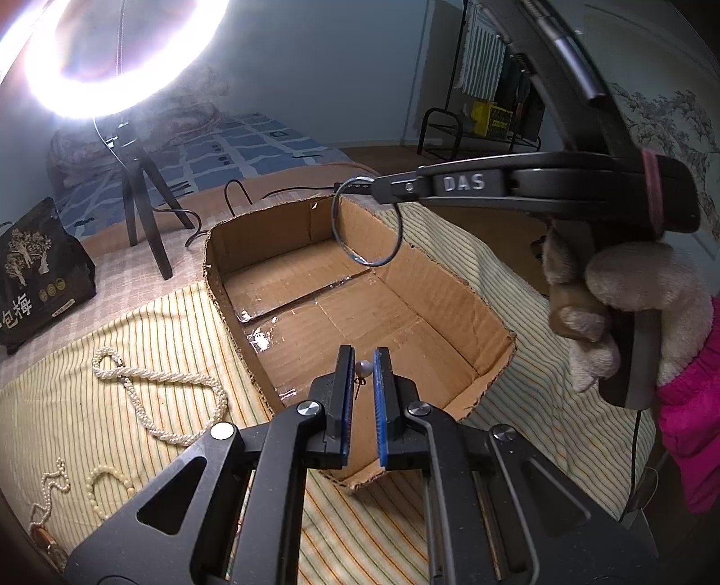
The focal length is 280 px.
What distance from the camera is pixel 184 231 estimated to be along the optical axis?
1.173 feet

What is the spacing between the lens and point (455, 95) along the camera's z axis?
1.68 m

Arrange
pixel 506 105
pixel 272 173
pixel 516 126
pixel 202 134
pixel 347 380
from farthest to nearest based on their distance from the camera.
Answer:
pixel 516 126 → pixel 506 105 → pixel 202 134 → pixel 272 173 → pixel 347 380

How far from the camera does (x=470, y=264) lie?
34.9 centimetres

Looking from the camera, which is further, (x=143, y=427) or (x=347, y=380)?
(x=143, y=427)

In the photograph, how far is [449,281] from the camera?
0.777ft

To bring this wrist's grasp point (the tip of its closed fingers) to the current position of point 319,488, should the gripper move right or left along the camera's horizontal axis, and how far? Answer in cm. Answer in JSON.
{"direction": "left", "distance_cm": 2.9}

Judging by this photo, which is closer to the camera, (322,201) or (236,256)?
(236,256)

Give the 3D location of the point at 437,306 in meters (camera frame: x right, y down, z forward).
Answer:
(0.072, 0.021, 0.255)

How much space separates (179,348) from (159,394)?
0.05 meters

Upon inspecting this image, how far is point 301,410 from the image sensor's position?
0.257 feet

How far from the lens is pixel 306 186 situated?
48.4cm

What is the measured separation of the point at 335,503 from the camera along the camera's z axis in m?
0.15

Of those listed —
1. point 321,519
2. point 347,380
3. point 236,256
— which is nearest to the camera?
point 347,380

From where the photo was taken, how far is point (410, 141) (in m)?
2.03

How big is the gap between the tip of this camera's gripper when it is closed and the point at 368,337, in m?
0.12

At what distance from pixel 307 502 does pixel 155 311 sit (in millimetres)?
235

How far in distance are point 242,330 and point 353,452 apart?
0.465ft

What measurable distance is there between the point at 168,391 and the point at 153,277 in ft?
0.56

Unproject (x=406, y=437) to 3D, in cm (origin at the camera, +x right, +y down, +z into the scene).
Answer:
(1.3, 4.5, 7.3)

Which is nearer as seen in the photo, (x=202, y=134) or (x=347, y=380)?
(x=347, y=380)

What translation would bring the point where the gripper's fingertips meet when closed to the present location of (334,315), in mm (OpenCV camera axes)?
(-25, -5, 134)

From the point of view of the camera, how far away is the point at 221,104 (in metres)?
0.80

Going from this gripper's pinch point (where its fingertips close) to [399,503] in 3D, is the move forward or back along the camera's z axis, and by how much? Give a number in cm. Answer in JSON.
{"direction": "forward", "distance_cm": 1.9}

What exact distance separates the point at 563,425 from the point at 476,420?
106 millimetres

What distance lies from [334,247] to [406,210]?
0.508 ft

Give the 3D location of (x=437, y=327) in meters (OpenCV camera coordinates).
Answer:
(0.074, 0.042, 0.261)
